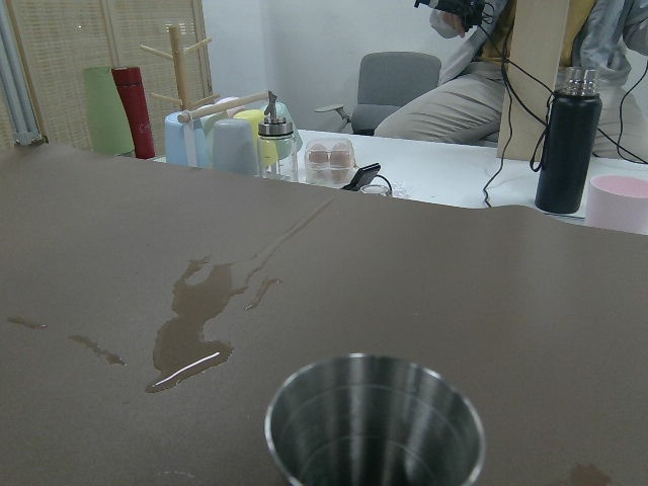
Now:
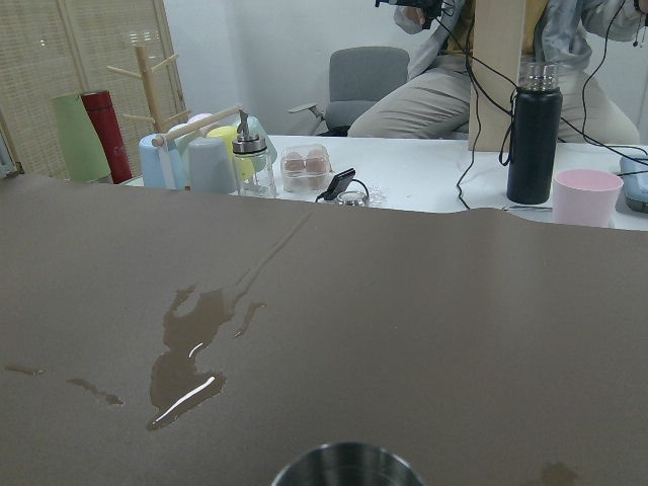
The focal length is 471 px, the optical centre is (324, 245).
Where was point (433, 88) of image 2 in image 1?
[465, 94]
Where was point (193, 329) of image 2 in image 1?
[204, 298]
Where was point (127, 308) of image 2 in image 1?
[137, 273]
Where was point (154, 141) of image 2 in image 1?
[180, 117]
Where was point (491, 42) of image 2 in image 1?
[530, 47]
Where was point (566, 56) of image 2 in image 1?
[604, 70]
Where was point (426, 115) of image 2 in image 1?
[455, 121]
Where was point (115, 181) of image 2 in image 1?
[138, 157]
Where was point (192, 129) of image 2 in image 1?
[219, 109]
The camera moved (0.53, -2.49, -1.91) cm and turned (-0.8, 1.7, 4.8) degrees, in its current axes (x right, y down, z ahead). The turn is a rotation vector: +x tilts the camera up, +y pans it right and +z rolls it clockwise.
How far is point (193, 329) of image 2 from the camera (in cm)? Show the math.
Same point in image 1: (204, 298)
Lens distortion: small
Without the rotation = (204, 298) rotated by (0.8, -1.7, -4.8) degrees = (194, 302)
Disparity in y = 302 - 329 = -27 px
Pixels from centre = 302 - 245 = 57 px
Depth = (focal length * move down - pixels from centre * move ahead) / disparity = (471 * (-2.49) - 57 * (-1.91)) / (-27) = (-1172.79 - (-108.87)) / (-27) = -1063.92 / (-27) = 39.4 cm
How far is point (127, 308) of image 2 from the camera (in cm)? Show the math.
Same point in image 1: (137, 273)
Lens distortion: small
Without the rotation = (137, 273) rotated by (0.8, -1.7, -4.8) degrees = (124, 283)
Disparity in y = 283 - 308 = -25 px
Pixels from centre = 283 - 245 = 38 px
Depth = (focal length * move down - pixels from centre * move ahead) / disparity = (471 * (-2.49) - 38 * (-1.91)) / (-25) = (-1172.79 - (-72.58)) / (-25) = -1100.21 / (-25) = 44.0 cm
